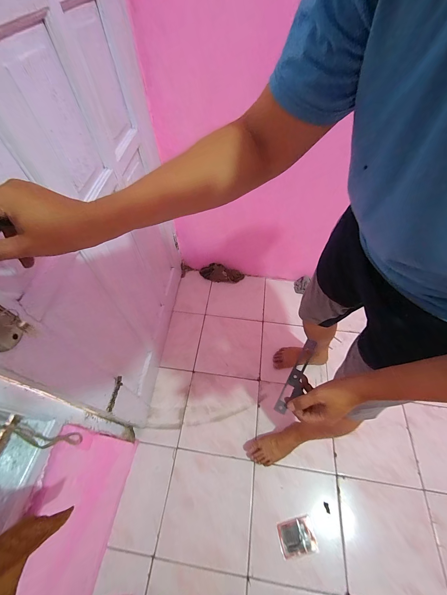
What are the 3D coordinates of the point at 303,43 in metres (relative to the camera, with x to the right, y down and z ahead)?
(0.077, -0.246, 0.235)

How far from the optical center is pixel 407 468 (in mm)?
914

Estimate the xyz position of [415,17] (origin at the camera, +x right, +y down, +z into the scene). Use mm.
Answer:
(138, -201, 175)

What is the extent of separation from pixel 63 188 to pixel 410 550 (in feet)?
4.636

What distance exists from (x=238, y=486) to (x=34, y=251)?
3.280ft

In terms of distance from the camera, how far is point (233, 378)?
43.22 inches

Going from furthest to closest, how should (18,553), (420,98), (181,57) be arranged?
(181,57) > (18,553) > (420,98)

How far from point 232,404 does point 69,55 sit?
3.676 ft

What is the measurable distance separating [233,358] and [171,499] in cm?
55.7

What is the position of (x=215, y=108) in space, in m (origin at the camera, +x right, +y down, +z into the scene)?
(-0.029, -0.706, 0.912)

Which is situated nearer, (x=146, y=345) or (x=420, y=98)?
(x=420, y=98)

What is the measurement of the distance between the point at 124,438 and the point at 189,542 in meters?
0.386

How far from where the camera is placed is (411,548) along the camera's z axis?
0.804 meters

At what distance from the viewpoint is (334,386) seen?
43.0 cm

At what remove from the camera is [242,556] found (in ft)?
2.548

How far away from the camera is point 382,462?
3.024ft

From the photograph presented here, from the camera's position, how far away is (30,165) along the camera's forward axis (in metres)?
0.390

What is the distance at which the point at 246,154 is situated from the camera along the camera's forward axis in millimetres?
310

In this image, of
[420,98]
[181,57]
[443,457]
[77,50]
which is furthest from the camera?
[443,457]

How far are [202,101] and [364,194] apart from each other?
823mm

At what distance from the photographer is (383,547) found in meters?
0.799

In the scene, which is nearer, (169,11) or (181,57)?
(169,11)

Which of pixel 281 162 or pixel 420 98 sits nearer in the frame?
pixel 420 98
